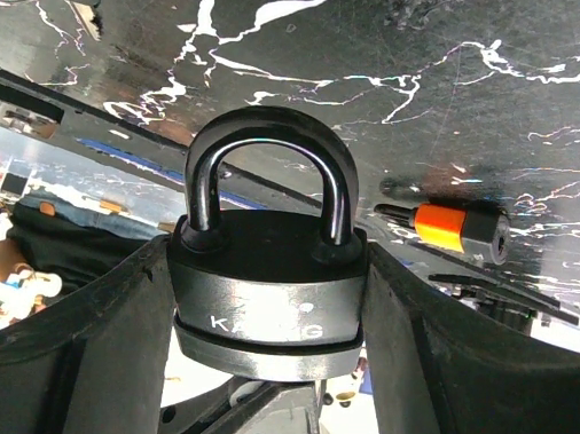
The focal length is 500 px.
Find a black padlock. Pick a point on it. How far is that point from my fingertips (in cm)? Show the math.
Where the fingertips would meet: at (267, 249), depth ≈ 14.9 cm
Black padlock: at (268, 266), depth ≈ 12.8 cm
Forward = object depth - fingertip depth = 12.8 - 14.9 = -2.1 cm
Right of the fingertips ≈ 0.1 cm
Down from the fingertips ≈ 0.2 cm
Straight-line distance = sqrt(forward^2 + right^2 + down^2) = sqrt((-2.1)^2 + 0.1^2 + 0.2^2) = 2.1 cm
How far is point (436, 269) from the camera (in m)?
0.520
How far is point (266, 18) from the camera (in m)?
0.140
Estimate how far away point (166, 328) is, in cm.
12.7
